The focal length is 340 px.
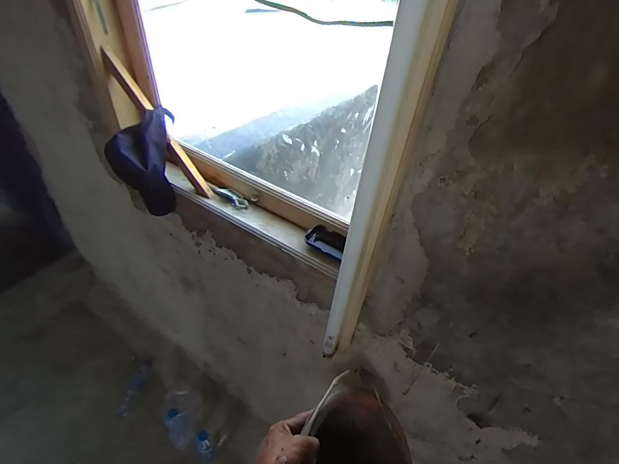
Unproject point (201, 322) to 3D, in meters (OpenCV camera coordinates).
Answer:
(-0.380, 0.319, 1.206)

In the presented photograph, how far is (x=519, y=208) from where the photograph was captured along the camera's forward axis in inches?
15.84

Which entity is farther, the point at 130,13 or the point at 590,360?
the point at 130,13

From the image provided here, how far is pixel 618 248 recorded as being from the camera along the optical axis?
1.197 feet

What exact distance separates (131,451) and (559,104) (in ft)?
5.199

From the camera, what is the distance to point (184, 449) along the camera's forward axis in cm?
127.4

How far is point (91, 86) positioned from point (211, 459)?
1.293m

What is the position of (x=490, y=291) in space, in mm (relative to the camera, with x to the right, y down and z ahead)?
(254, 83, 483)

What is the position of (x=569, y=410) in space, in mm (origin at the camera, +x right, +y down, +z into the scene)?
(379, 260, 500)

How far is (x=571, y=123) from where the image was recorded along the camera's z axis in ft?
1.092

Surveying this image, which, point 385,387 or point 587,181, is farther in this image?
point 385,387

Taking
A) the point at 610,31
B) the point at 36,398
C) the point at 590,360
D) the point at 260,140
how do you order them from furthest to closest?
the point at 36,398 > the point at 260,140 > the point at 590,360 > the point at 610,31

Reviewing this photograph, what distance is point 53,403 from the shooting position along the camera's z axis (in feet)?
4.475

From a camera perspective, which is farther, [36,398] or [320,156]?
[36,398]

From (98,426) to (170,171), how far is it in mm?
1116

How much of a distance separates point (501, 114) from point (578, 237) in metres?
0.163

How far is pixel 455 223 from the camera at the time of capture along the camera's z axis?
1.504ft

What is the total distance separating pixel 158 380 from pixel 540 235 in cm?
149.0

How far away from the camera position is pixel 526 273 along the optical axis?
1.443ft

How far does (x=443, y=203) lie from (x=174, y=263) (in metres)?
0.868

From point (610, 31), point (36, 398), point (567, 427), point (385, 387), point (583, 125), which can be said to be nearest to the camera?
point (610, 31)

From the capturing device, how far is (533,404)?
0.538 meters

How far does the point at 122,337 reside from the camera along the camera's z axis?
5.100 feet
